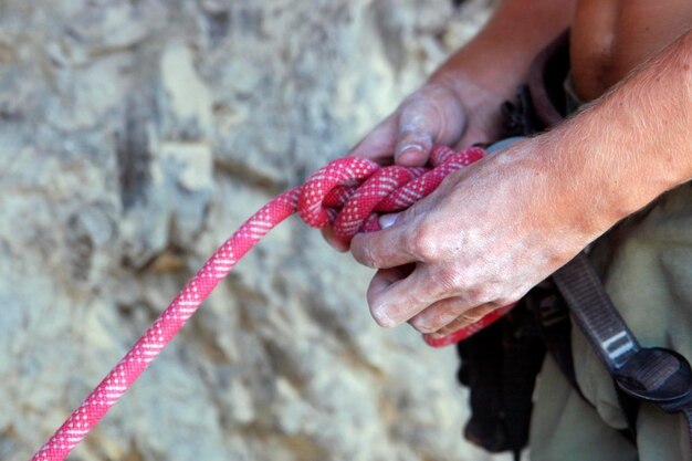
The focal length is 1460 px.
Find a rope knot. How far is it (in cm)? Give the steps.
Location: (373, 190)
Edge pixels: (297, 210), (483, 153)
Size in pixels = sqrt((483 - 297)^2 + (210 - 153)^2) = 195 px
True size ≈ 9.0 cm
Distance = focal length * true size / size in pixels = 1460 * 9.0 / 195 = 67.4 cm
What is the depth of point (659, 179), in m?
0.579
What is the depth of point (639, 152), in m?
0.577
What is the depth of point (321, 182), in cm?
66.8
